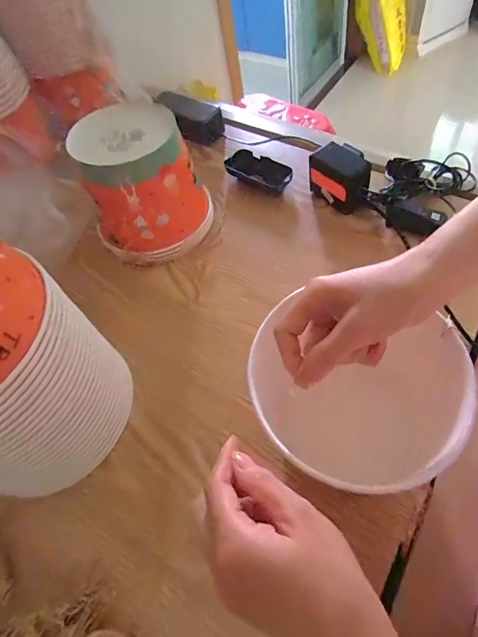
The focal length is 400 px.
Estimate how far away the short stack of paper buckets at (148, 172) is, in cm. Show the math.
Edges: (111, 104), (170, 256)
Real size ≈ 21.5 cm
Size in the image = √((170 − 111)² + (256 − 104)²) = 163 px
Distance from the camera = focal length × real size ÷ size in the image = 400 × 21.5 ÷ 163 = 52.8 cm
